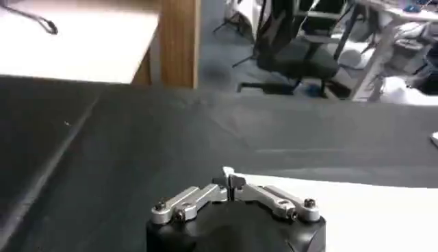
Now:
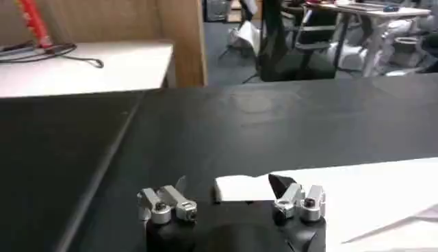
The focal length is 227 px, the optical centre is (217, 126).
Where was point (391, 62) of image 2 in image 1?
[387, 64]
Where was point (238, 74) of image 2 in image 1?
[231, 54]
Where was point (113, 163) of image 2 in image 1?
[16, 240]
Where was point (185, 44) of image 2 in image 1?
[176, 13]
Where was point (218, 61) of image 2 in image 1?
[212, 34]
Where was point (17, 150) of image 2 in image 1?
out of view
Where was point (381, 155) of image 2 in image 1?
out of view
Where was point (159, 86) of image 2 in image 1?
[130, 78]
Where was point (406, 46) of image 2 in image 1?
[407, 50]
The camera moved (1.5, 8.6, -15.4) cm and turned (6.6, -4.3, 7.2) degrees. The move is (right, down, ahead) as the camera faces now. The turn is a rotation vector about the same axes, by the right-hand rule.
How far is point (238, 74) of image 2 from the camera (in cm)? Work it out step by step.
Same point in image 1: (231, 54)
Lens distortion: small
Corrected for the turn = (231, 54) rotated by (-6.6, 4.3, -7.2) degrees = (240, 79)
Shift in y = 79 - 74 = 5 px, too small to triangulate
Depth by eye ≈ 287.9 cm
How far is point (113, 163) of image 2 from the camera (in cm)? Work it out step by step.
Same point in image 1: (16, 240)
Lens distortion: small
Corrected for the turn = (16, 240) rotated by (-6.6, 4.3, -7.2) degrees = (49, 291)
Shift in y = 291 - 163 = 128 px
Pixels from centre = 291 - 126 = 165 px
Depth = (focal length · move down - pixels from centre · move ahead) / shift = (227 · 8.6 - 165 · (-15.4)) / 128 = (1952.2 - (-2541)) / 128 = 4493.2 / 128 = 35.1 cm
